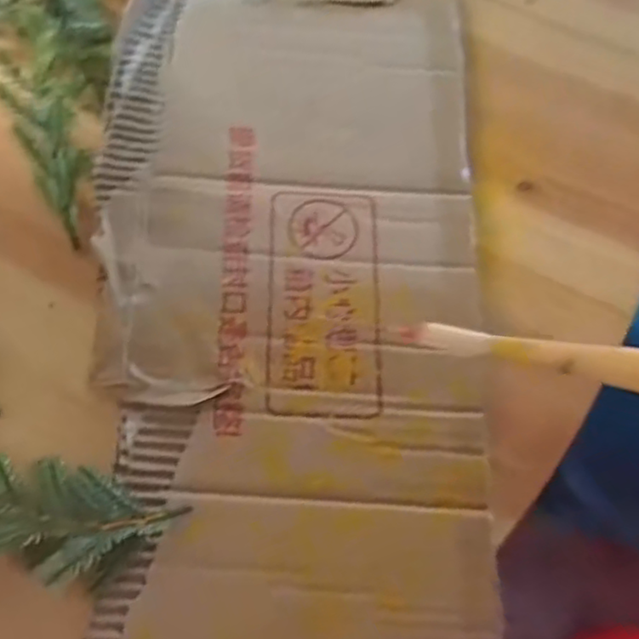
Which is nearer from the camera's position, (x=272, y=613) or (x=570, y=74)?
(x=272, y=613)

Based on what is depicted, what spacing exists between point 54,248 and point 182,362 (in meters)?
0.10

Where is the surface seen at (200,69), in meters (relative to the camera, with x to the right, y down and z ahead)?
(-0.068, -0.141, 0.385)

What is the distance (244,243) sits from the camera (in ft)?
1.14

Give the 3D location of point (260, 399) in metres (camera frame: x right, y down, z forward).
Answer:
(-0.028, 0.038, 0.318)

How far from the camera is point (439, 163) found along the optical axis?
0.38 meters

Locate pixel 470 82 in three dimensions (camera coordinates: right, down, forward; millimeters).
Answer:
(85, -136, 406)

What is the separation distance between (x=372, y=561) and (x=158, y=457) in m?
0.10

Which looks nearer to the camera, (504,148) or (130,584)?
(130,584)

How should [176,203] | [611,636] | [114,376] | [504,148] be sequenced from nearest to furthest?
[114,376], [176,203], [504,148], [611,636]

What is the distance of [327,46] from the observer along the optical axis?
1.321ft

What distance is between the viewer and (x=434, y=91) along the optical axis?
39.6 centimetres

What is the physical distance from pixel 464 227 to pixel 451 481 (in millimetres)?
131

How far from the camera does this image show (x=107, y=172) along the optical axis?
351mm

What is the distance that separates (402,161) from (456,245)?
57mm

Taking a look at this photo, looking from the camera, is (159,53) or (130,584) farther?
(159,53)

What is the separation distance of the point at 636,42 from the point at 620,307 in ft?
0.57

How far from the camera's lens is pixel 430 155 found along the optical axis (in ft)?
1.25

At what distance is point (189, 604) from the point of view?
0.28 metres

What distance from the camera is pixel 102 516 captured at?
0.921 ft

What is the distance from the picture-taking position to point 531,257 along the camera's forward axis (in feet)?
1.20

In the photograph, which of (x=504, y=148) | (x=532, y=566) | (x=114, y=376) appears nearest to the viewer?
(x=114, y=376)

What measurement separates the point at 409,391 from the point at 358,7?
0.784 ft
